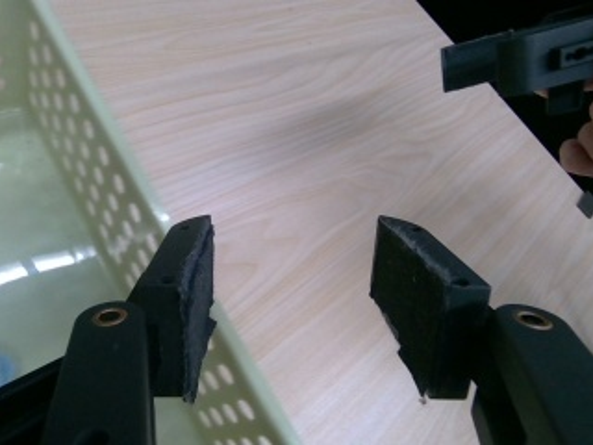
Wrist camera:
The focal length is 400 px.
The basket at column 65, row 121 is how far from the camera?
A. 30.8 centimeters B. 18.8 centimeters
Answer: B
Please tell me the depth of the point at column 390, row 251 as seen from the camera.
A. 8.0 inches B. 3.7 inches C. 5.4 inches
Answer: B
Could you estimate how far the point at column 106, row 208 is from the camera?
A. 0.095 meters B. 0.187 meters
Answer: B
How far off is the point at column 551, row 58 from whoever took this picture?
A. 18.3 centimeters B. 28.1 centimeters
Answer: A
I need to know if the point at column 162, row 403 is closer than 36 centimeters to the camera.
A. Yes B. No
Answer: A
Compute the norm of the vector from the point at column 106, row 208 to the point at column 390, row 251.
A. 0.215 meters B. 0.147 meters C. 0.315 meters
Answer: B
